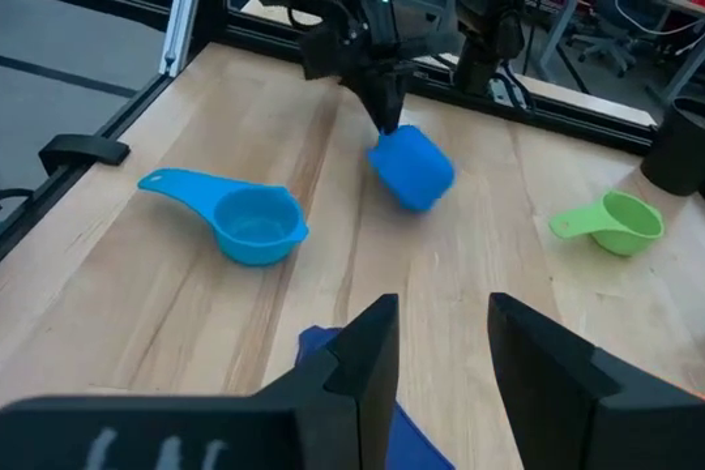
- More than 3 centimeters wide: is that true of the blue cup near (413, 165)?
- yes
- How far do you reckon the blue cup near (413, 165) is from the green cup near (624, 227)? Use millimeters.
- ~226 millimeters
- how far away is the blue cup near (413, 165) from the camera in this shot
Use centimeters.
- ~38.1 centimeters
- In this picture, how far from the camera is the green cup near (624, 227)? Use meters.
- ~0.424 meters
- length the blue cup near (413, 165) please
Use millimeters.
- ~84 millimeters
